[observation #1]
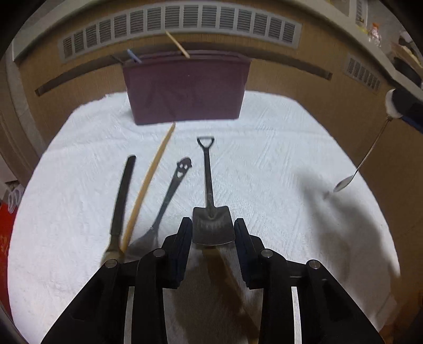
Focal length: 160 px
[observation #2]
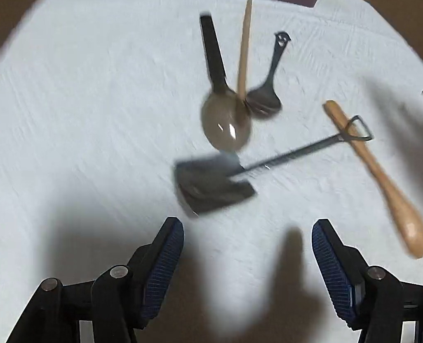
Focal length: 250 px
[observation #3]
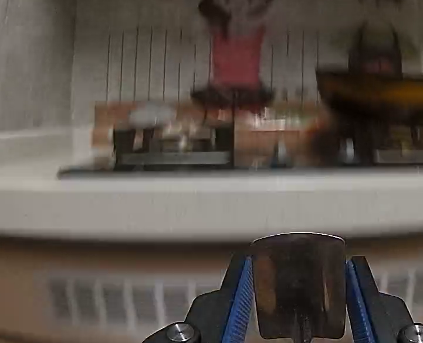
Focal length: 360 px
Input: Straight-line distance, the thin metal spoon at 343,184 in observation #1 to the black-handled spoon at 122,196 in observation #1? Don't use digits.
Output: twenty-eight centimetres
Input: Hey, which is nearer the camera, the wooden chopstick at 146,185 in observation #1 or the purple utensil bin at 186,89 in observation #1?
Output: the wooden chopstick
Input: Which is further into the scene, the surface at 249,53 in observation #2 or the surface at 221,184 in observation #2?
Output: the surface at 249,53 in observation #2
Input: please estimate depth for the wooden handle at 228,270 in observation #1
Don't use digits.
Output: twelve centimetres
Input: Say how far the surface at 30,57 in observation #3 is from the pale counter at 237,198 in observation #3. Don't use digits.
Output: sixty-three centimetres
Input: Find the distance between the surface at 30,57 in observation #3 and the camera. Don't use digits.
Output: seventy-one centimetres
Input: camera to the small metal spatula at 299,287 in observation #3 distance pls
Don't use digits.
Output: eleven centimetres
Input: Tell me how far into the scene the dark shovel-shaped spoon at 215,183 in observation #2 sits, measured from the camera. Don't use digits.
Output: fifteen centimetres
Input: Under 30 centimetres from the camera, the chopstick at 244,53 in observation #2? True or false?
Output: true
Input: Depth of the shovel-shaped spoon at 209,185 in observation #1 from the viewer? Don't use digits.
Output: seventeen centimetres
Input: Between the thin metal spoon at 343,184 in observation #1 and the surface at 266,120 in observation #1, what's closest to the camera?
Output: the thin metal spoon at 343,184 in observation #1
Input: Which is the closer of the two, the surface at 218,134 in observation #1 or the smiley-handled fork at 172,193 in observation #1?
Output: the smiley-handled fork at 172,193 in observation #1
